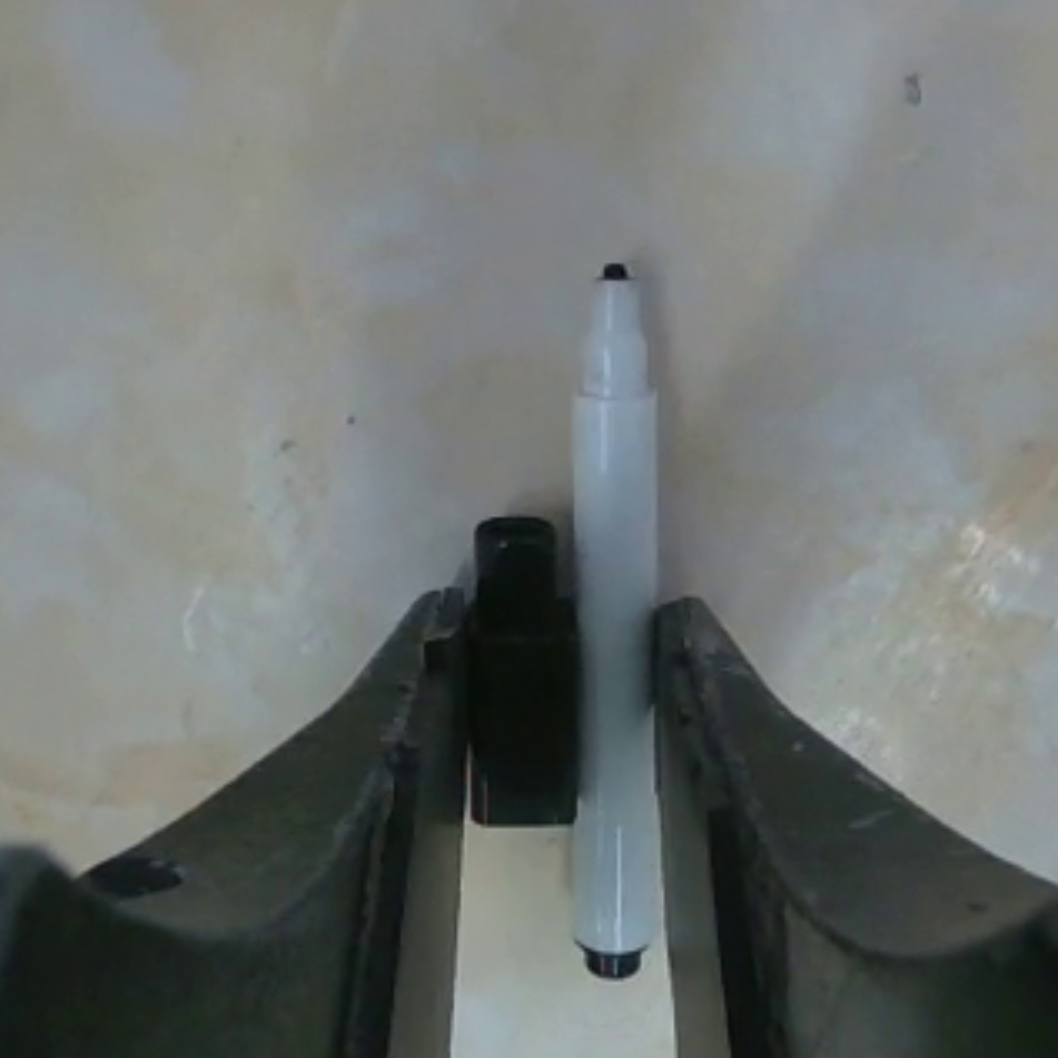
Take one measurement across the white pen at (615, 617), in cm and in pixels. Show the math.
Actual span ≈ 8.4 cm
Opposite edges: (615, 265), (615, 976)
Apparent span = 976 − 265 = 711 px
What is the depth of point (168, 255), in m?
0.141
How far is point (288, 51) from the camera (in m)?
0.135
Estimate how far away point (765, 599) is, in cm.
14.8
